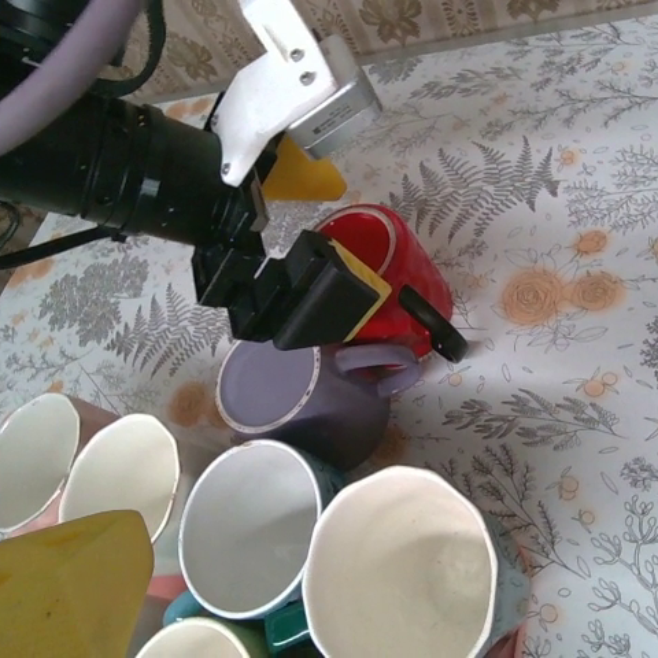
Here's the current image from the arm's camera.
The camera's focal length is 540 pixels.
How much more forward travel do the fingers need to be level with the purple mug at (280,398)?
19.1 cm
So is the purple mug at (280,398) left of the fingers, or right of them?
left
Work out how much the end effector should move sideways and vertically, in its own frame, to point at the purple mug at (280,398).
left: 6.8 cm, then down: 9.3 cm
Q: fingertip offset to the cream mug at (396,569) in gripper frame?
left: 0.2 cm, then down: 15.4 cm, then forward: 12.5 cm
